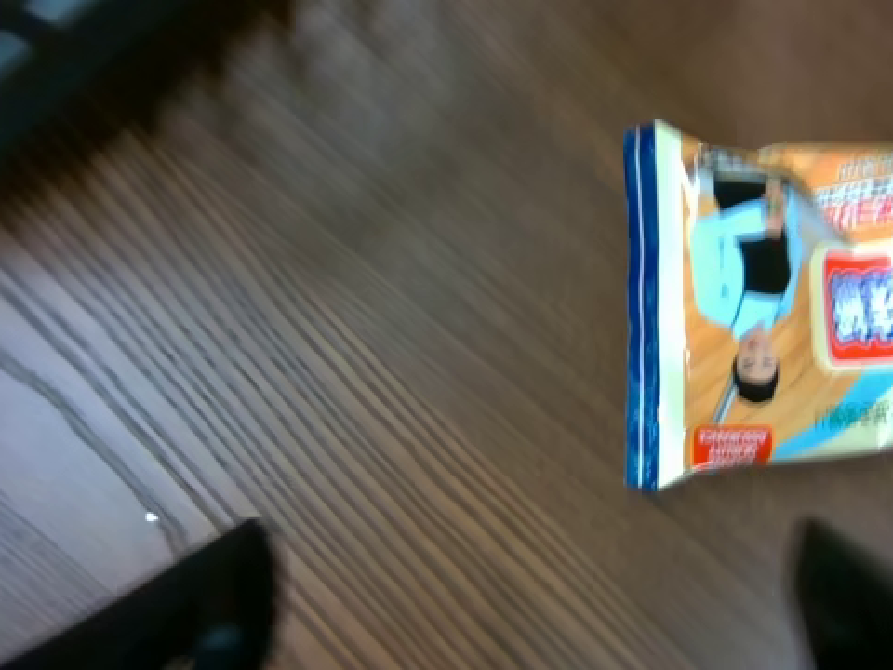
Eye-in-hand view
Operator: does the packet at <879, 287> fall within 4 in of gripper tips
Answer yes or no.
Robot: no
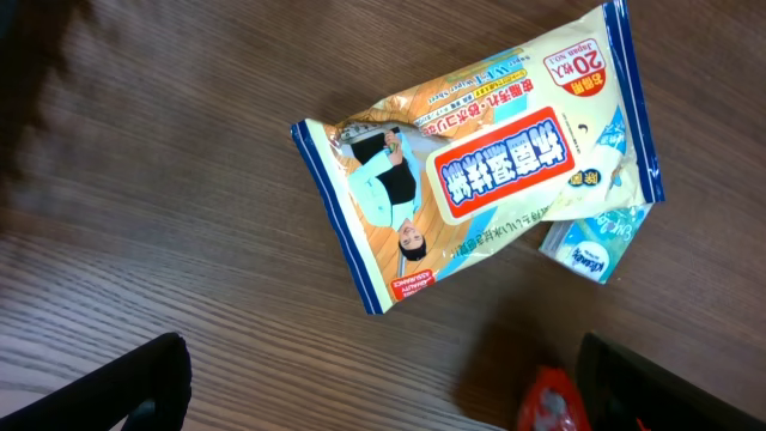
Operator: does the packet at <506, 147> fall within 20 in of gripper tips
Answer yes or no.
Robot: yes
